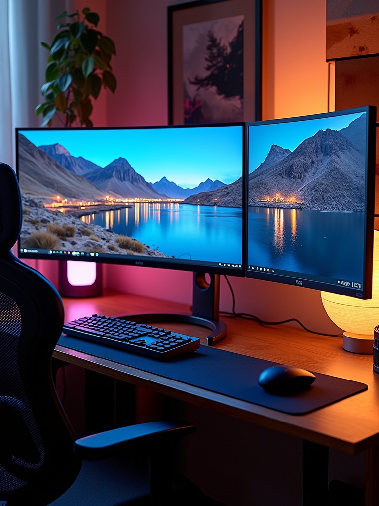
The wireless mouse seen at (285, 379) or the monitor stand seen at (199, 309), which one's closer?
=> wireless mouse
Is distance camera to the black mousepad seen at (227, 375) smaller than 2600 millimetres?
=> Yes
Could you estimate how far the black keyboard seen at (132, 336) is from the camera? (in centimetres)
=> 224.8
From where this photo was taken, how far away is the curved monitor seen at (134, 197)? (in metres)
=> 2.555
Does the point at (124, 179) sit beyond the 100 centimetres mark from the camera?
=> Yes
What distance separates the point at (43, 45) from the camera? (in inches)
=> 112.3
